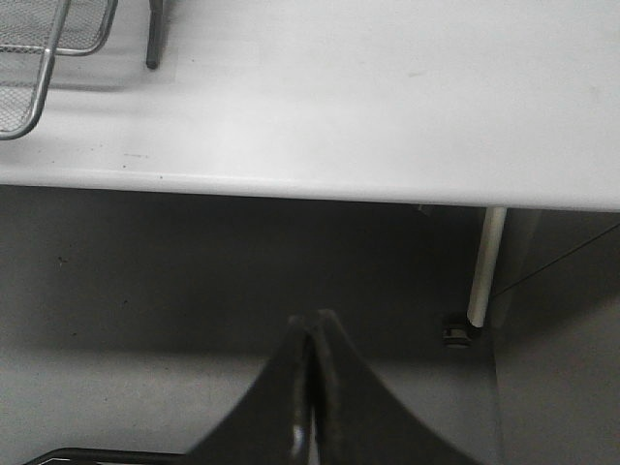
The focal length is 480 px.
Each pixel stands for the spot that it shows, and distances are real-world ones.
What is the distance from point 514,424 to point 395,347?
0.29 m

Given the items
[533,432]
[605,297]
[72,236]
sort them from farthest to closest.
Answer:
[72,236] > [533,432] > [605,297]

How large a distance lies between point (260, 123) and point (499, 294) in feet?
2.43

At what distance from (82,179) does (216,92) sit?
13.7 cm

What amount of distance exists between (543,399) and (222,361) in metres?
0.64

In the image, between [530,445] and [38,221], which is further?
[38,221]

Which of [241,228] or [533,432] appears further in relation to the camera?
[241,228]

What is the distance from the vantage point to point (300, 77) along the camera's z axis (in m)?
0.44

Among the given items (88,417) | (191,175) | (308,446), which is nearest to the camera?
(308,446)

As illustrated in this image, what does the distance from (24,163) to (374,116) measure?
30.0cm

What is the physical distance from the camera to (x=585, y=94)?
0.45 meters

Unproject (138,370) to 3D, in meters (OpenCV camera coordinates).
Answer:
(-0.371, 0.328, 1.057)

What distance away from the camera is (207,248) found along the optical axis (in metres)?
1.16

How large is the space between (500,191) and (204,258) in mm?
856

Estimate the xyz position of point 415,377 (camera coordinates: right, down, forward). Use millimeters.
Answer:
(241, 347, 1066)

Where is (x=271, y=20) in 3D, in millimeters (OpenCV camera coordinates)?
(-34, -195, 468)

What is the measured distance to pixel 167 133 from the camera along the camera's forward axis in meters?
0.42

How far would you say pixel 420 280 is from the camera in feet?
3.76

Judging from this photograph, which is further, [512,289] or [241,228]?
[241,228]

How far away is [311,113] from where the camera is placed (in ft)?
1.41

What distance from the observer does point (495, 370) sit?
105.9 cm

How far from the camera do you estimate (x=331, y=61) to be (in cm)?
45.2

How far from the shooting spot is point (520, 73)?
1.499 feet
